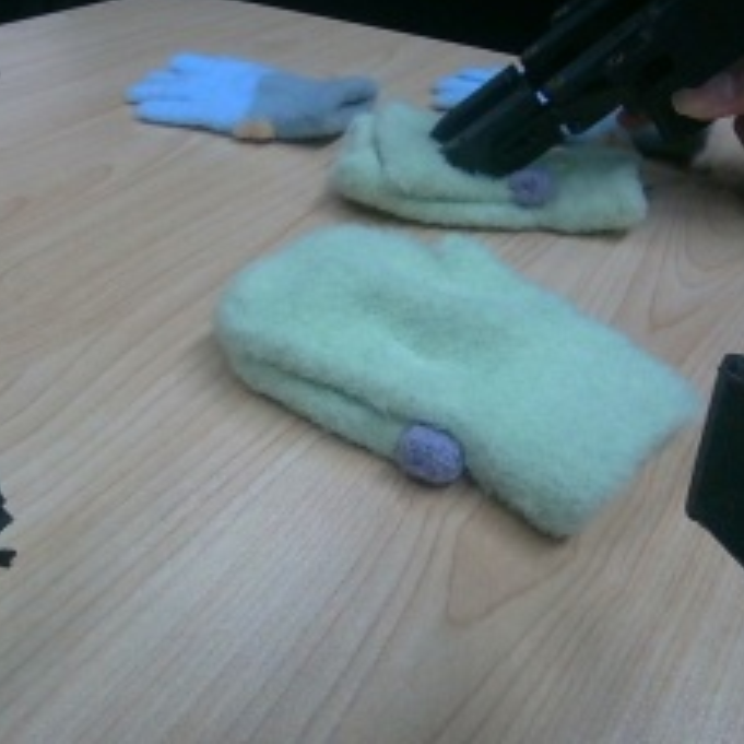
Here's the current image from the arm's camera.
Q: If this photo were mirrored by mistake, on which side of the fluffy light-blue glove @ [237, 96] would the mitten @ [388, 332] appear, left or right?
A: left
Q: With the gripper at the image centre, which of its sides is less likely to bump the fluffy light-blue glove, left or right?
A: right
Q: To bring the camera into contact with one of the mitten or the fluffy light-blue glove, which needs less travel?
A: the mitten
Q: At a constant speed, which of the fluffy light-blue glove or the mitten would the camera reach sooner if heading straight for it?
A: the mitten
